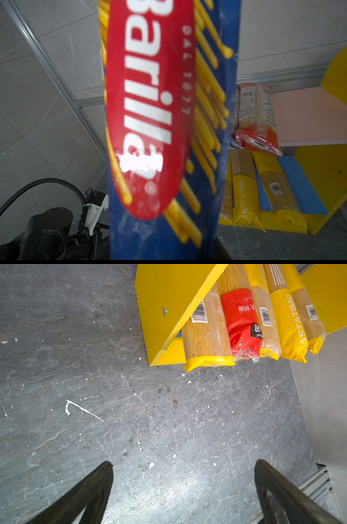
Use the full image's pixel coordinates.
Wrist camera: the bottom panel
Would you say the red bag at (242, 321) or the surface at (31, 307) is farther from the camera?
the surface at (31, 307)
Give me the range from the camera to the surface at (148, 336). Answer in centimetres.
31.7 cm
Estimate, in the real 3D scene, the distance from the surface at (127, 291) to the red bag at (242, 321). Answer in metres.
0.288 m
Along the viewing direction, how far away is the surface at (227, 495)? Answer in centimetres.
36.5 cm
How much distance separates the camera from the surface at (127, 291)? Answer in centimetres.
35.4 cm
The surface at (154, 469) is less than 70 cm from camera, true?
yep
